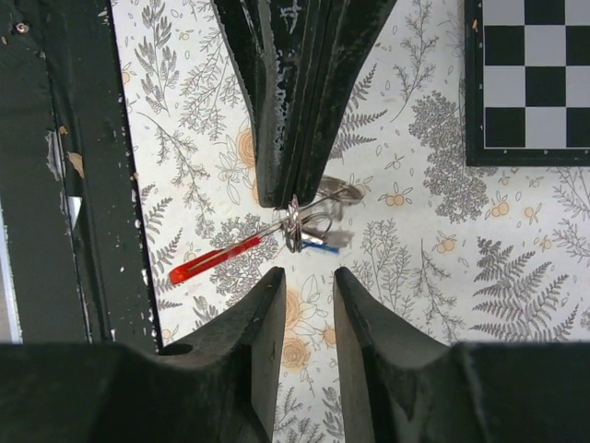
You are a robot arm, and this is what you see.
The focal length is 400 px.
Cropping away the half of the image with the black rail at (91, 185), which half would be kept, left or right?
right

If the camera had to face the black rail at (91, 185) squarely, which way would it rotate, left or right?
left

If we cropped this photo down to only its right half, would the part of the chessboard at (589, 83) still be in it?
yes

